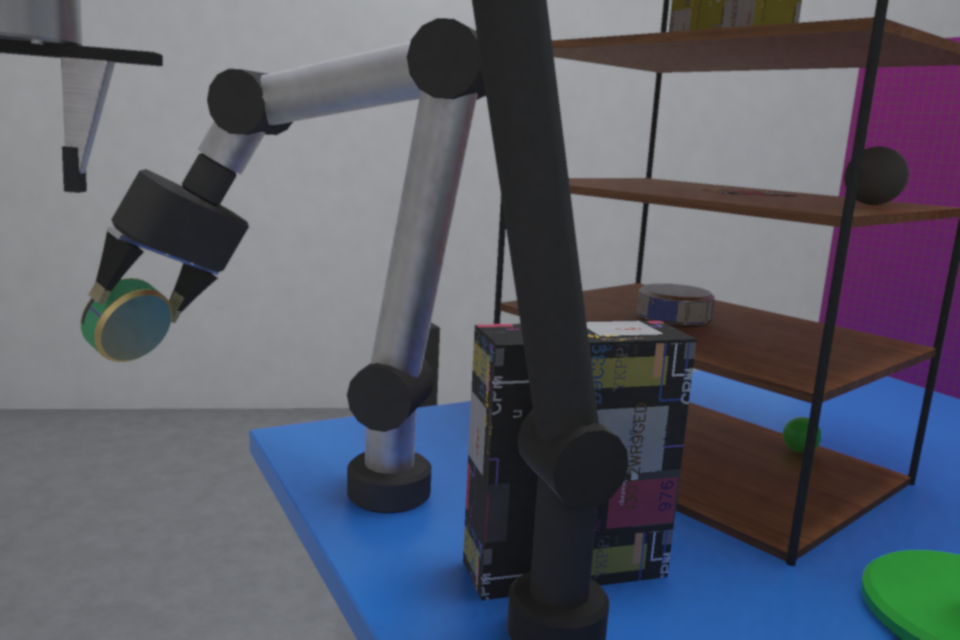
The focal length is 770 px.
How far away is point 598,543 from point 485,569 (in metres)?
0.096

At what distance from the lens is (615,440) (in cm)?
50.9

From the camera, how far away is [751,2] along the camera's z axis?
2.465 ft

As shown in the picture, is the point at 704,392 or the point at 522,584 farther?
the point at 704,392

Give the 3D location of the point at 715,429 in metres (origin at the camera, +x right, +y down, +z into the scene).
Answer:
(0.297, 0.138, 0.971)

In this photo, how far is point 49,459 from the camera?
2.898 metres

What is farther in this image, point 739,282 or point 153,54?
point 739,282

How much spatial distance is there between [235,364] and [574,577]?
10.320ft

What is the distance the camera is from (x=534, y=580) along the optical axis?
550 millimetres

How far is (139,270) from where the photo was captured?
330.0 centimetres

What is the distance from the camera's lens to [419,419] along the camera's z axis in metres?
0.977

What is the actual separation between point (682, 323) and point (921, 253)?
59.9cm

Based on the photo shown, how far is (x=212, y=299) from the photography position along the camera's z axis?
11.070ft

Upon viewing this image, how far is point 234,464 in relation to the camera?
2937mm

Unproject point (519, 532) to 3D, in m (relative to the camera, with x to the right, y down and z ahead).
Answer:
(0.031, 0.166, 0.600)

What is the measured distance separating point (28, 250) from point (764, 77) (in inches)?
129.63

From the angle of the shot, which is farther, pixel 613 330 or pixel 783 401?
pixel 783 401

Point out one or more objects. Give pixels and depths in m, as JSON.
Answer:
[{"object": "ball", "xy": [880, 175], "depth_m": 0.729}]
